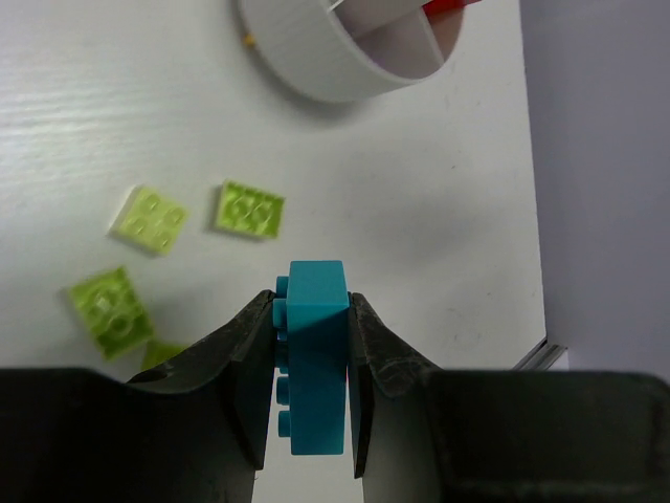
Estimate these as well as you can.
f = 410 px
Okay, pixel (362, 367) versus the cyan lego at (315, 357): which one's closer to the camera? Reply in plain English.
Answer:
The nearer to the camera, of pixel (362, 367) and the cyan lego at (315, 357), is pixel (362, 367).
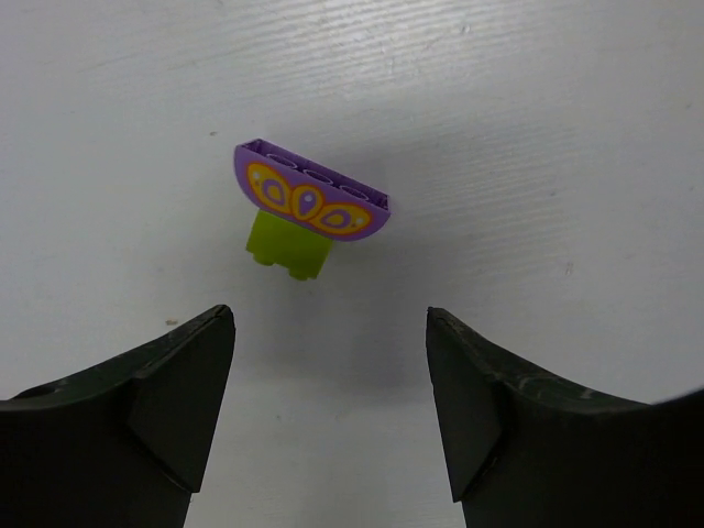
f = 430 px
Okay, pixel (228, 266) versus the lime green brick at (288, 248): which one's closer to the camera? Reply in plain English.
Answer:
The nearer to the camera, of pixel (228, 266) and the lime green brick at (288, 248), is the lime green brick at (288, 248).
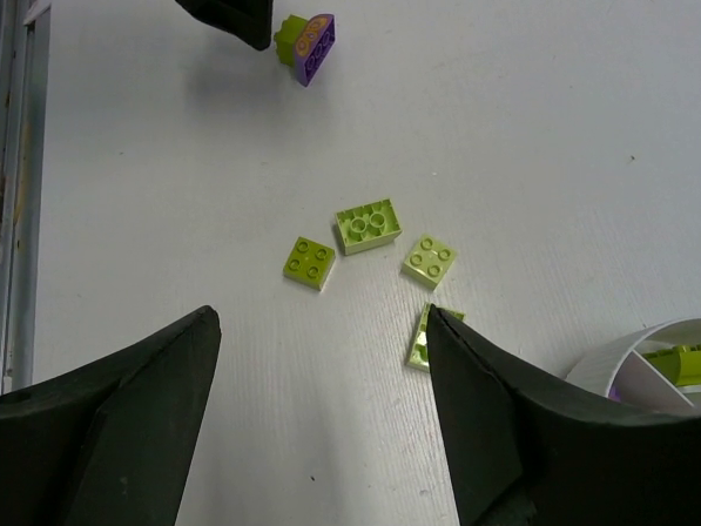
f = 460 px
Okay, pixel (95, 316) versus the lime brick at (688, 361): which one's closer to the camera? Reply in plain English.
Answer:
The nearer to the camera, of pixel (95, 316) and the lime brick at (688, 361), is the lime brick at (688, 361).
